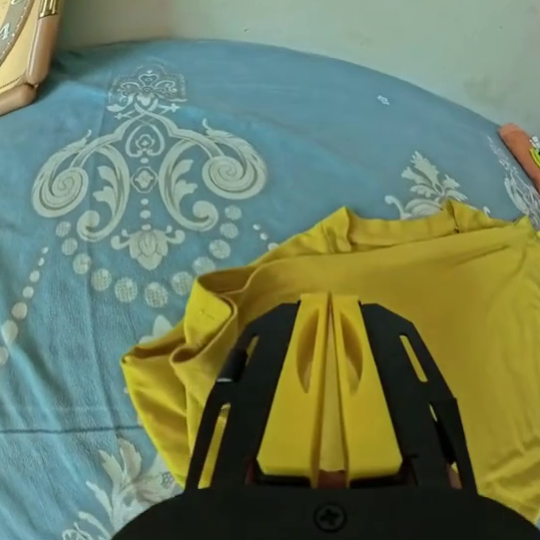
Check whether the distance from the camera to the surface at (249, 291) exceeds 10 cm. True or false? true
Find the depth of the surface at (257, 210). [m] 0.28 m
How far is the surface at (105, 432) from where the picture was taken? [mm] 166 mm
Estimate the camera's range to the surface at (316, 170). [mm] 322 mm
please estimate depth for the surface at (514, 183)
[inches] 20 in
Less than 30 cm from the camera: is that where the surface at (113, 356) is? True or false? true
